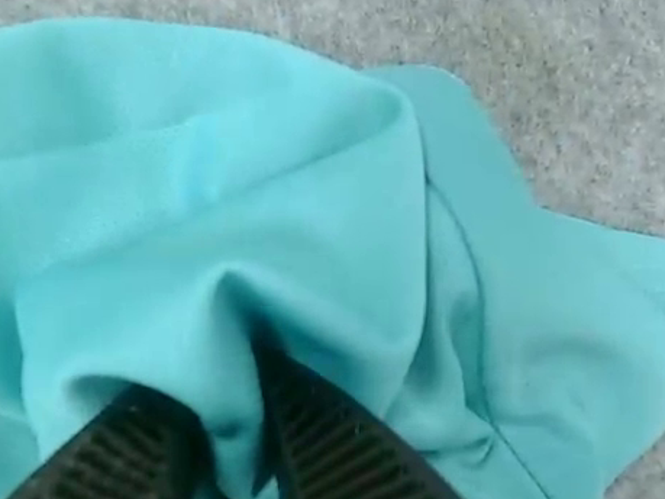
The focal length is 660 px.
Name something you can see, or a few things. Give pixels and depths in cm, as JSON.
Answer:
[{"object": "teal shirt", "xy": [112, 225], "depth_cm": 13.5}]

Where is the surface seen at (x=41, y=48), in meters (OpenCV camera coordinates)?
(-0.061, -0.042, 0.135)

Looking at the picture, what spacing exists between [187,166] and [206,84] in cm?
1.9

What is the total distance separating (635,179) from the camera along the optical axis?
188mm

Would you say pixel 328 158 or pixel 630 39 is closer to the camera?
pixel 328 158

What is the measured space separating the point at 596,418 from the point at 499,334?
0.101ft

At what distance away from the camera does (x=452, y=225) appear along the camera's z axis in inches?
6.12

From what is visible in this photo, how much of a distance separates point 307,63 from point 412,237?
0.045 metres

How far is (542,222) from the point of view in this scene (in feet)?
0.546

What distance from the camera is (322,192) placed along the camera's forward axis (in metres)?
0.143

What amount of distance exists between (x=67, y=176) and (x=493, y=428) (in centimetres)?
10.9

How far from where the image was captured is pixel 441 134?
0.161 meters

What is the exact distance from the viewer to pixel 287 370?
12.6 centimetres

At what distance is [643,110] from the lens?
19.2cm

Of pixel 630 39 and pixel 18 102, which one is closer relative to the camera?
pixel 18 102

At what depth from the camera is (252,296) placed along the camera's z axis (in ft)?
0.421

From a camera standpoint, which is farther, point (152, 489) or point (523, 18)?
point (523, 18)

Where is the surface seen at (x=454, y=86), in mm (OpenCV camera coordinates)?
(30, -40, 167)
